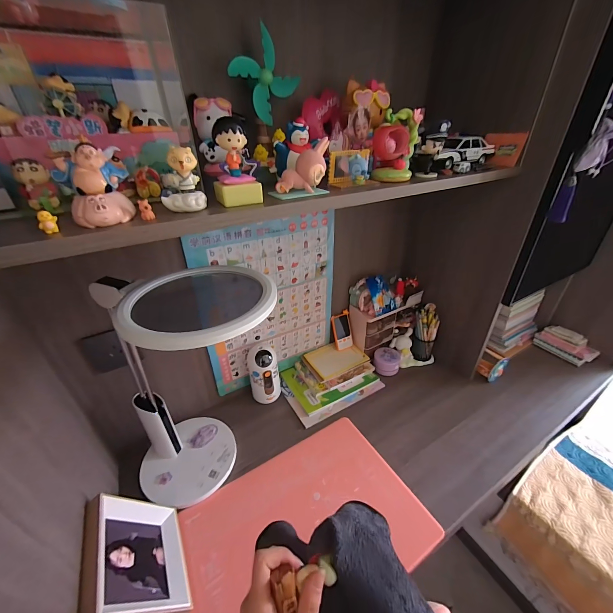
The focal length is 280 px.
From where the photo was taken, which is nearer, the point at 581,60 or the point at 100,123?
the point at 100,123

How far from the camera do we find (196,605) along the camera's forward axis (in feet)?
1.558

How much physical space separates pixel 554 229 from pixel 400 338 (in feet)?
1.890

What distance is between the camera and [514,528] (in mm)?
859

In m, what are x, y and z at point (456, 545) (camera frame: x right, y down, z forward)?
(0.565, 0.901, 1.072)

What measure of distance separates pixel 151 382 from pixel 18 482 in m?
0.358

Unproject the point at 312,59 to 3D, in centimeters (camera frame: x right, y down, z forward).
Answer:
(1.2, -47.0, 54.3)

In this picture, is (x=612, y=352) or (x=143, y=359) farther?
(x=612, y=352)

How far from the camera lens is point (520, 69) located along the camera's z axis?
55.4cm

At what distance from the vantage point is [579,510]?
804 mm

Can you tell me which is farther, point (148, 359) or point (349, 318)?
point (349, 318)

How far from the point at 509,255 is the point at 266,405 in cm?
73.8

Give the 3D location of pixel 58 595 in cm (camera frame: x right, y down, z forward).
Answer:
(-29.7, 34.7, 34.2)

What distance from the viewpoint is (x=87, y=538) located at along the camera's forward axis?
43.0 cm

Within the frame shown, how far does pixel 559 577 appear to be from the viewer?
77.3 cm

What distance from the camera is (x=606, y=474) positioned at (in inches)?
34.34

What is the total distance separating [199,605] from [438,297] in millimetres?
895

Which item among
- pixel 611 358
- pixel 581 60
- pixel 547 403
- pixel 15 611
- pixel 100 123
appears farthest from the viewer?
pixel 611 358

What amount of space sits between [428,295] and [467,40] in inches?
24.20

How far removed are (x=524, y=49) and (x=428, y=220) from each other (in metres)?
0.402

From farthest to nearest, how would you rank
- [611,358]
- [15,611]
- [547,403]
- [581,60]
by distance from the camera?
[611,358] → [547,403] → [581,60] → [15,611]

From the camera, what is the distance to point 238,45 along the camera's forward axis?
494 mm

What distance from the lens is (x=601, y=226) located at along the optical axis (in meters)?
0.818
